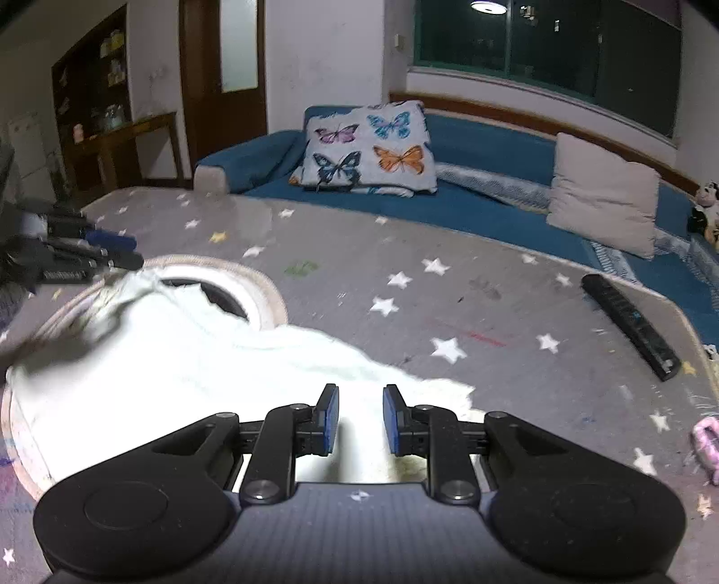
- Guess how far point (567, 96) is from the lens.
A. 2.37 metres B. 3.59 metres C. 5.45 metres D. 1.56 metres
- D. 1.56 metres
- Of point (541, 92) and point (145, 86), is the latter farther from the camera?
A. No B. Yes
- B. Yes
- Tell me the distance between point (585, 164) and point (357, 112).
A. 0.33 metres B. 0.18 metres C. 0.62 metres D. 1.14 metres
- D. 1.14 metres
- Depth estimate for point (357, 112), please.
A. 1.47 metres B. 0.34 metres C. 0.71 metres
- A. 1.47 metres
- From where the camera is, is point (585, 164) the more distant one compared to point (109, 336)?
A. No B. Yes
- B. Yes
